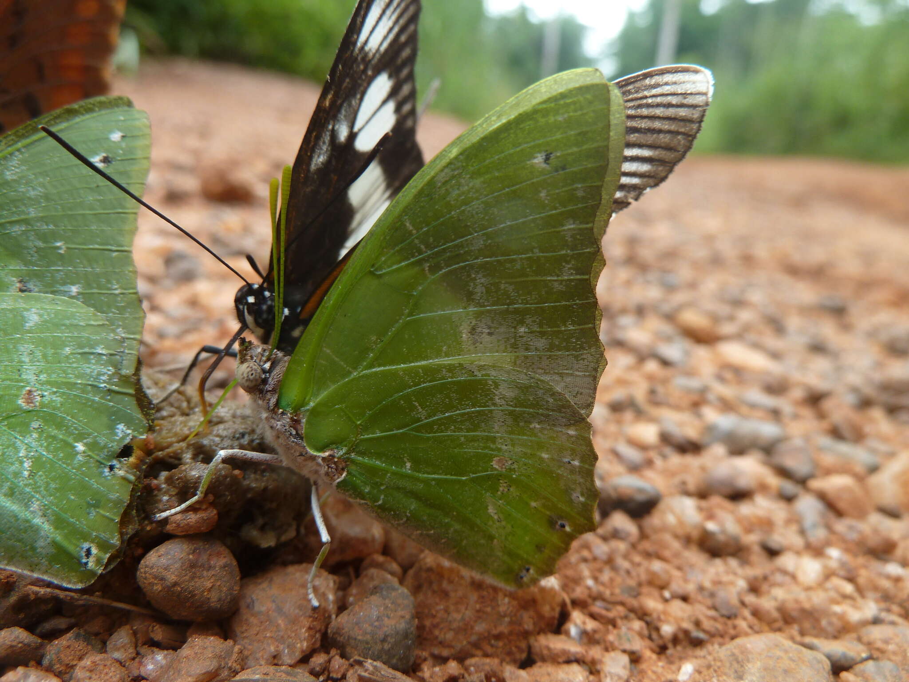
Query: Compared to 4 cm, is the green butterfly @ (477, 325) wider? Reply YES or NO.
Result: NO
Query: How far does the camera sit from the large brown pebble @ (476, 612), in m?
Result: 0.07 m
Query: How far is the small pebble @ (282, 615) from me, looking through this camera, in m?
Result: 0.06 m
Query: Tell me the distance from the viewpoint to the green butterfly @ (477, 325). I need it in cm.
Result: 6 cm
